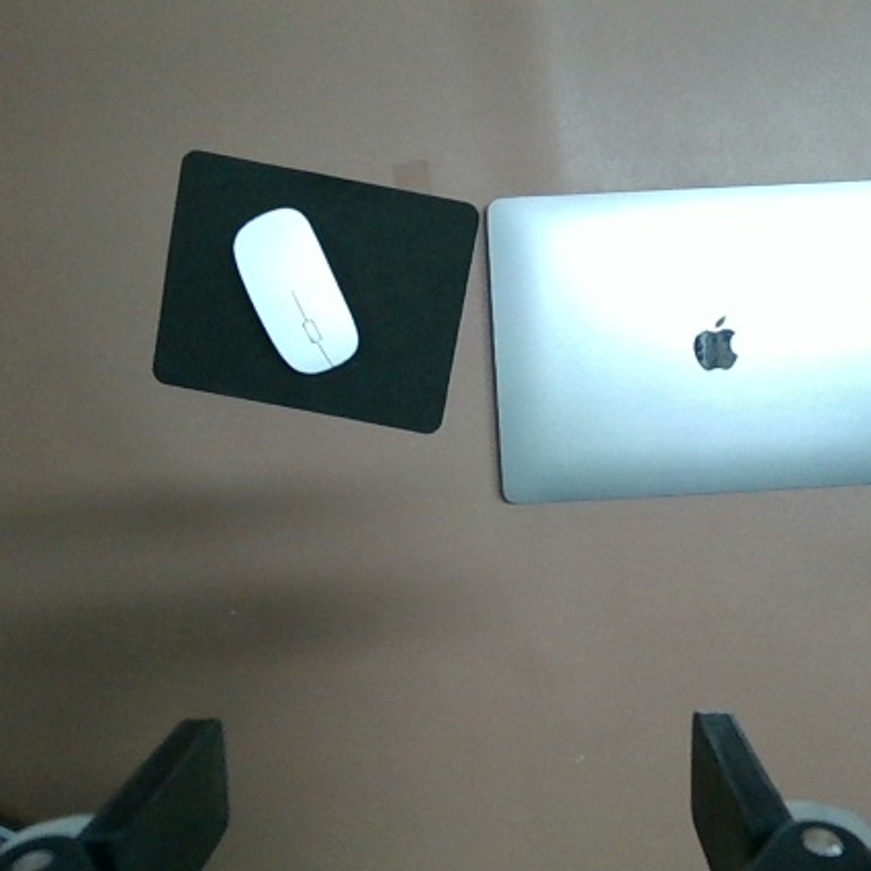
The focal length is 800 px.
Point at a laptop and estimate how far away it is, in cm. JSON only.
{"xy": [700, 342], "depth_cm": 54.6}
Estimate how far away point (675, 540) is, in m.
0.568
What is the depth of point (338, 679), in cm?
57.6
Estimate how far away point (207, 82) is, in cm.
52.4
